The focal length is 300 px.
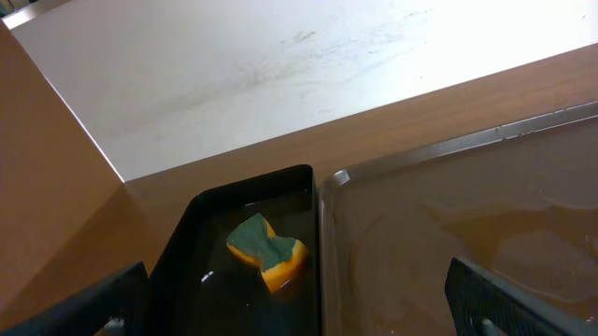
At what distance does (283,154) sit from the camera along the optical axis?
0.563m

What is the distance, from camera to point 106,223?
56.8cm

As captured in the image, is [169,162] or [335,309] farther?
[169,162]

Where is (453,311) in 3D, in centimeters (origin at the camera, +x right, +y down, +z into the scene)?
(4.7, 4.4, 9.3)

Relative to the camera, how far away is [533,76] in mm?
494

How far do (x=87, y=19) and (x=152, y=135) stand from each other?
0.244 meters

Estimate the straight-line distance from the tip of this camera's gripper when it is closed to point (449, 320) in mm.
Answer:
189

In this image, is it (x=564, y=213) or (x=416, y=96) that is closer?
(x=564, y=213)

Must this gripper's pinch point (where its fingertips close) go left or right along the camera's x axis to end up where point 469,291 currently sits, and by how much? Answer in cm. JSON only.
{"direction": "right", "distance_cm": 4.9}

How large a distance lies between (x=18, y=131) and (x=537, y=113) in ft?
2.707

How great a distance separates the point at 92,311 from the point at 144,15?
0.614 meters

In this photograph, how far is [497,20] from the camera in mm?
513

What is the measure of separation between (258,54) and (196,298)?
16.98 inches

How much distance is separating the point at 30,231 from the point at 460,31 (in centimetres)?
81.2

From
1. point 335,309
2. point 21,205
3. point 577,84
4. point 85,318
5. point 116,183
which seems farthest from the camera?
point 116,183

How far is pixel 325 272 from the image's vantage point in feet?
0.930

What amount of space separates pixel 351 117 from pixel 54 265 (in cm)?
58.5

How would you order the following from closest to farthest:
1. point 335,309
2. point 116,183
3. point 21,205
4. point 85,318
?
point 85,318 → point 335,309 → point 21,205 → point 116,183

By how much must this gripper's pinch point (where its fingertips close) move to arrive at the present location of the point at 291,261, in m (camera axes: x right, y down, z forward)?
(-0.008, 0.061, 0.213)

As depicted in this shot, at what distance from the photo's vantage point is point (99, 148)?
0.694m

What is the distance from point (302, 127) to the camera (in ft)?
2.100

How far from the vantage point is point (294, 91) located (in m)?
0.602

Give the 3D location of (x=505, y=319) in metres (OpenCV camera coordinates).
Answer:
(0.049, 0.036, 0.072)

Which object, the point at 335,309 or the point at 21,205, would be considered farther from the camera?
the point at 21,205

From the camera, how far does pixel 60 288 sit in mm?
438

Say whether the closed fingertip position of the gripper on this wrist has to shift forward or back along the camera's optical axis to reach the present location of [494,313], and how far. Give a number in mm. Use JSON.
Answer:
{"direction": "back", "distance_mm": 20}

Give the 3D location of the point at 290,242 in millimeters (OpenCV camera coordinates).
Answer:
(-11, 78, 323)
